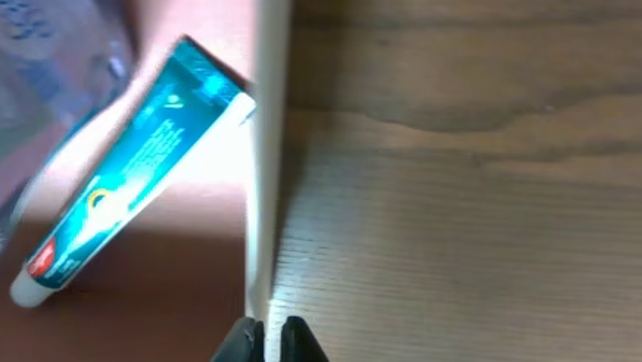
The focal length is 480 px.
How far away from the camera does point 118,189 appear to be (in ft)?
0.590

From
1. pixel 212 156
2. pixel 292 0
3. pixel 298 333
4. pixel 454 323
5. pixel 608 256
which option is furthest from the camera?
pixel 454 323

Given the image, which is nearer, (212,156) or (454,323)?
(212,156)

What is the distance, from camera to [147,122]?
6.57 inches

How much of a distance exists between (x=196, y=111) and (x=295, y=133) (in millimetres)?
37

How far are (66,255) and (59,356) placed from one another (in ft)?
0.137

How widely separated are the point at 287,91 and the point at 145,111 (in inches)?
2.03

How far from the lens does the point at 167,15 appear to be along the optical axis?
0.497 ft

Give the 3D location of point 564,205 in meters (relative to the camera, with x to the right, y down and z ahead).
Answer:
(0.094, 0.010, 0.198)

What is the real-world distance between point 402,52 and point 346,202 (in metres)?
0.065

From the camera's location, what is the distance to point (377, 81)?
168mm

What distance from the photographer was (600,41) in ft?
0.527

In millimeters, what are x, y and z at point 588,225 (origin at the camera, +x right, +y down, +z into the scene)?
(106, 18, 204)

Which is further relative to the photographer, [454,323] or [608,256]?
[454,323]

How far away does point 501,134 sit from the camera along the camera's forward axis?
0.590ft

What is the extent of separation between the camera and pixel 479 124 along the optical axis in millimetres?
178

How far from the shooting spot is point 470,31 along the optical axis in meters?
0.158

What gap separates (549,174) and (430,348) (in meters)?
0.112

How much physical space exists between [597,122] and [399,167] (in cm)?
6.8

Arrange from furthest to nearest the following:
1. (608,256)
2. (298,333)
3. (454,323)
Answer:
(454,323) → (608,256) → (298,333)

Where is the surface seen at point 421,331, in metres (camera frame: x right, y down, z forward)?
(0.049, 0.075, 0.245)

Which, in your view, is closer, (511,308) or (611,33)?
(611,33)

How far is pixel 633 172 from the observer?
18.9cm
